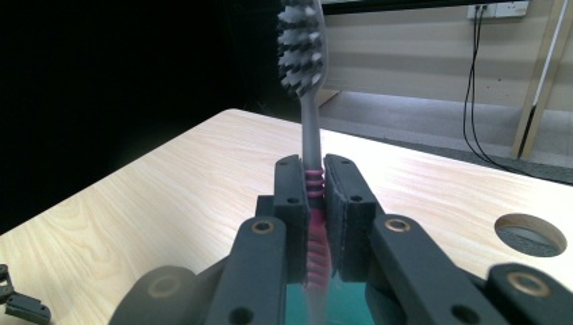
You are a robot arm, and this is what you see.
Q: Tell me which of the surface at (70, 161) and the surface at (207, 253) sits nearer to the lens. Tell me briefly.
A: That would be the surface at (207, 253).
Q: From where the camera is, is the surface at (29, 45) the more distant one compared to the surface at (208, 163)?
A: yep
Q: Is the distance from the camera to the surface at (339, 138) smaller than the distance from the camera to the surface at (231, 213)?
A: nope
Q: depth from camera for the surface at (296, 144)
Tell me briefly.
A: Looks like 47.1cm.
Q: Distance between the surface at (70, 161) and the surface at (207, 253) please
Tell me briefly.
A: Approximately 99.3cm.
